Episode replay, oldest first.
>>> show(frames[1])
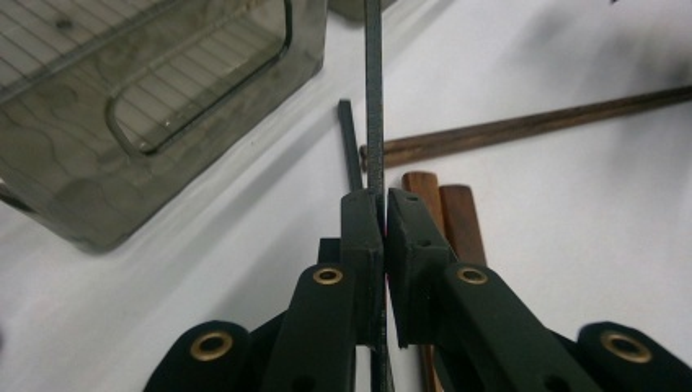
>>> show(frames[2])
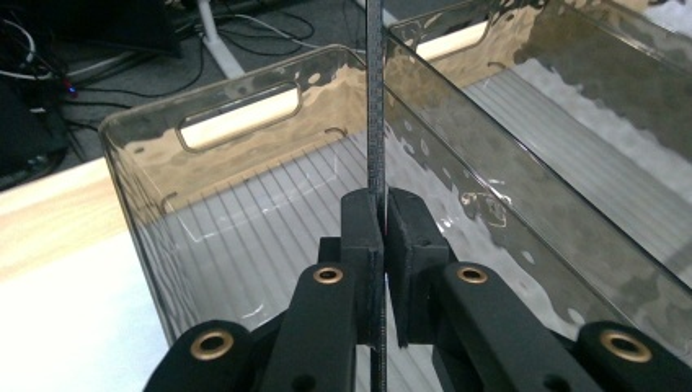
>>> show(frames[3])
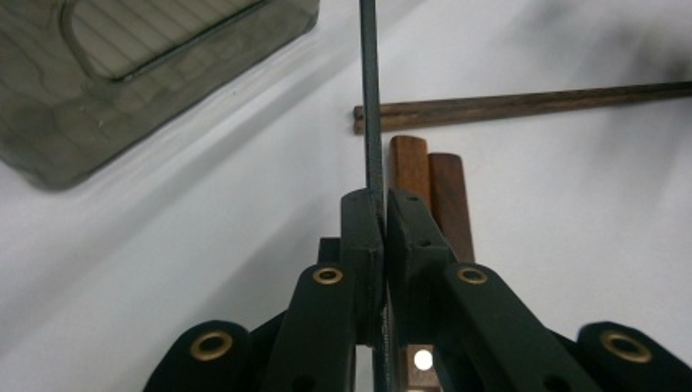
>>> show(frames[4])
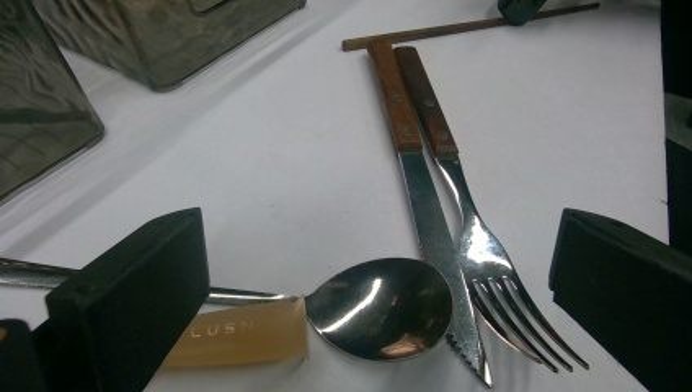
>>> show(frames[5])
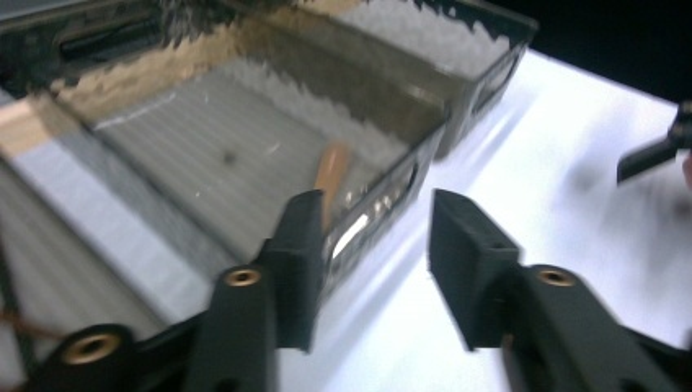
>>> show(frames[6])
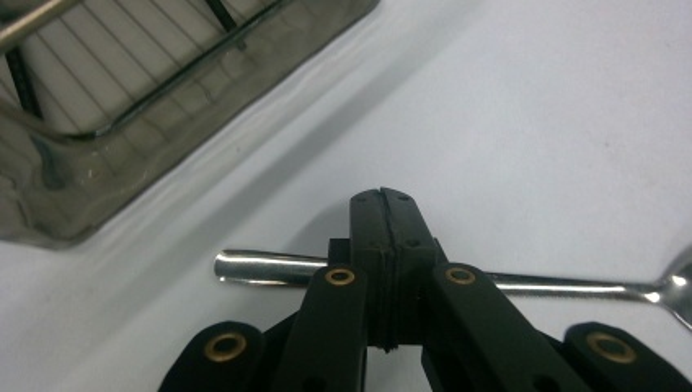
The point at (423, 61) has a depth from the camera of 131 mm.
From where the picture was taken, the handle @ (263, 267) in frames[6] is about 111 mm away.
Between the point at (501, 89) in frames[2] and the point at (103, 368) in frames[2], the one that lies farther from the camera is the point at (501, 89) in frames[2].
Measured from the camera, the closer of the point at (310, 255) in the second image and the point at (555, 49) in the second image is the point at (310, 255) in the second image.
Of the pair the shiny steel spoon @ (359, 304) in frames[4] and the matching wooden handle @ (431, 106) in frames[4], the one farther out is the matching wooden handle.
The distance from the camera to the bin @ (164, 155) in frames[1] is 134 mm.
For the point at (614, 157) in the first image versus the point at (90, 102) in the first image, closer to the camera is the point at (90, 102) in the first image.
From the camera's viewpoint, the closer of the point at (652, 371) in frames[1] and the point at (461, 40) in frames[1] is the point at (652, 371) in frames[1].
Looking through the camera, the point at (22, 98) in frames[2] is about 1092 mm away.
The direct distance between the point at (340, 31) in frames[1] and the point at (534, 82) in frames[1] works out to 125 mm.
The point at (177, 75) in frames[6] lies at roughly 129 mm from the camera.
